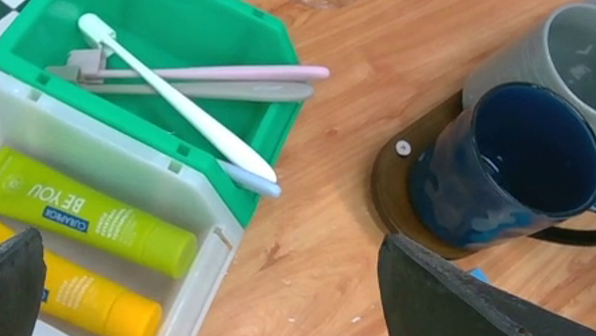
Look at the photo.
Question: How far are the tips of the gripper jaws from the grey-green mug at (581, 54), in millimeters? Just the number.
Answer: 395

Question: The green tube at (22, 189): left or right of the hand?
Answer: left

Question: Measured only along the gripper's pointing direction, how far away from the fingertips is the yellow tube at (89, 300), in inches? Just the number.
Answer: 2.7

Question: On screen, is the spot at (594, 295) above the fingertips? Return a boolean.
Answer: false

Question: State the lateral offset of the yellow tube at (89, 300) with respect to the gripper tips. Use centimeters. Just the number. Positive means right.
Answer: -6.9

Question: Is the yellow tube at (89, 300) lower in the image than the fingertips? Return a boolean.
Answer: true

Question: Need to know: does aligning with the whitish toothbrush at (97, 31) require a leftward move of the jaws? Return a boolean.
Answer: true

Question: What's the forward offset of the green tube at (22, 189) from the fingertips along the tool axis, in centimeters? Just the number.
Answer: 14.3

